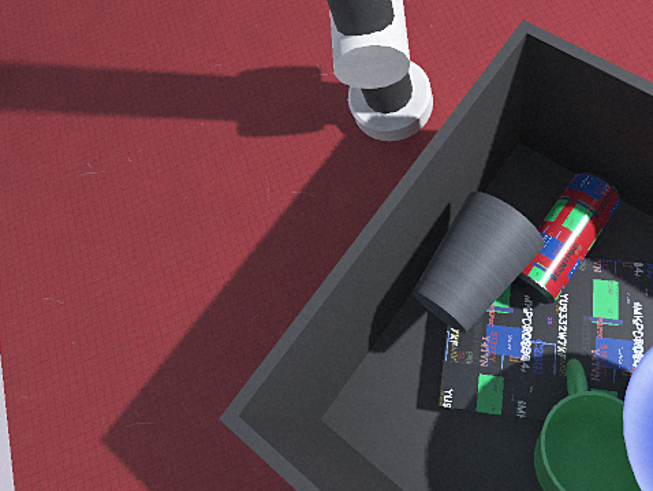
depth at the cup seen at (477,260): 519 millimetres
the can seen at (568,235) depth: 564 millimetres
depth at the mug seen at (585,453): 548 millimetres
farthest of the spot at (585,453) and the spot at (197,298): The spot at (197,298)
